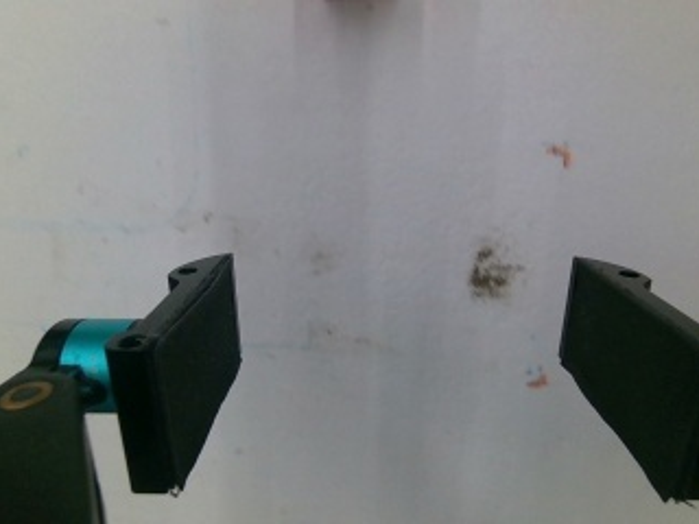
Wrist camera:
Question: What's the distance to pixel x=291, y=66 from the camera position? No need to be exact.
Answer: About 19 centimeters.

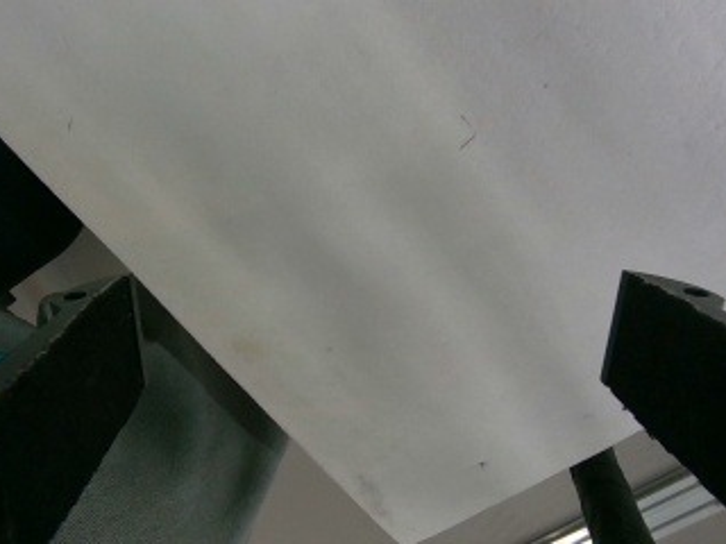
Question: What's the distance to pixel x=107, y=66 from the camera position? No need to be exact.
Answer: About 12 centimeters.

